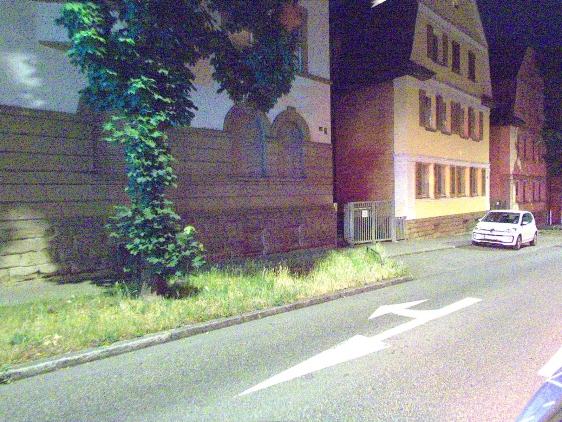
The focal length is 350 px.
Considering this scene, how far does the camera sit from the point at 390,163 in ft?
50.2

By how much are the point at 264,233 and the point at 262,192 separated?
111 centimetres

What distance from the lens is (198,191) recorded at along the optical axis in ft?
27.3

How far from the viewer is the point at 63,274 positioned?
259 inches

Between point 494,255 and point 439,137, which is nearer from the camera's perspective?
point 494,255

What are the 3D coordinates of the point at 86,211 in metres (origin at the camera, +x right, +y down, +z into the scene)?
(-3.79, 0.01, 6.77)

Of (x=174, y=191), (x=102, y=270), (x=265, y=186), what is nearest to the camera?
(x=102, y=270)

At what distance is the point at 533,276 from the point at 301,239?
5.74m

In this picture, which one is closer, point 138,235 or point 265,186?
point 138,235

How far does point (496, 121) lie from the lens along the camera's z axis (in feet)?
76.7

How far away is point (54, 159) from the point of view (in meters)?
6.41

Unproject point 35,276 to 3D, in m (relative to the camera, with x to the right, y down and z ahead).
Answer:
(-4.42, 1.14, 6.26)

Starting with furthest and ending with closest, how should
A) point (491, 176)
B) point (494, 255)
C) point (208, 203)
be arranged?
point (491, 176)
point (494, 255)
point (208, 203)

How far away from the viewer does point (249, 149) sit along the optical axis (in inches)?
373

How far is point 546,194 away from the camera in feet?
94.1

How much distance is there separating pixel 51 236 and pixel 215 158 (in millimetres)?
3832

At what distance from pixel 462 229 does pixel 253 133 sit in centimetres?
1358

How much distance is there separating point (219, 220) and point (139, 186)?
3.92 meters

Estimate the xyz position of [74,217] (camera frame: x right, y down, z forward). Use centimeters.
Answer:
(-396, 12, 666)

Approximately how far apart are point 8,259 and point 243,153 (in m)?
5.49

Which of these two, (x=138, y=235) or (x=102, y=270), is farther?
(x=102, y=270)

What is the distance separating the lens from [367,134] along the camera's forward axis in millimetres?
16060

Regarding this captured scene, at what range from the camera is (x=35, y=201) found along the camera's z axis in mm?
6259
